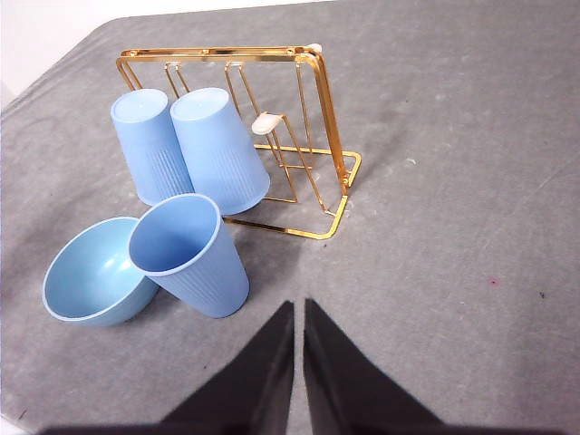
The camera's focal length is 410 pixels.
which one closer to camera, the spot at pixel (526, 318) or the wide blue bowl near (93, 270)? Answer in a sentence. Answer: Pretty sure it's the spot at pixel (526, 318).
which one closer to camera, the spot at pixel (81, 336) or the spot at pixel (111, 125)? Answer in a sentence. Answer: Pretty sure it's the spot at pixel (81, 336).
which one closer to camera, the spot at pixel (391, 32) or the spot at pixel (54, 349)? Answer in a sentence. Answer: Pretty sure it's the spot at pixel (54, 349).
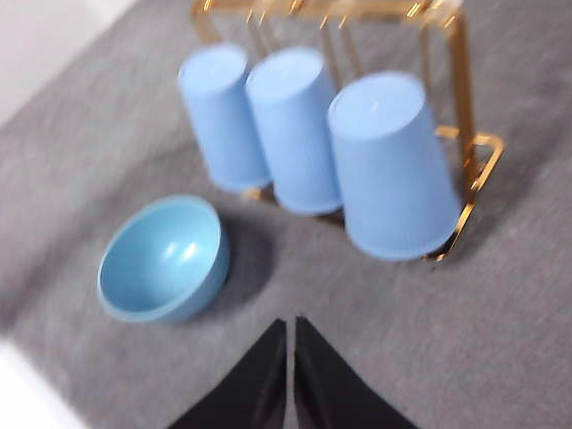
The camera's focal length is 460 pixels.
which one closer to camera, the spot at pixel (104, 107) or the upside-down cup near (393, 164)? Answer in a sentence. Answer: Pretty sure it's the upside-down cup near (393, 164).
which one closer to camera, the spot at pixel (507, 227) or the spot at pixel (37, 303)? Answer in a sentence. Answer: Pretty sure it's the spot at pixel (507, 227).
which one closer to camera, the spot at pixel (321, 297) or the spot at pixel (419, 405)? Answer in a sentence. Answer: Pretty sure it's the spot at pixel (419, 405).
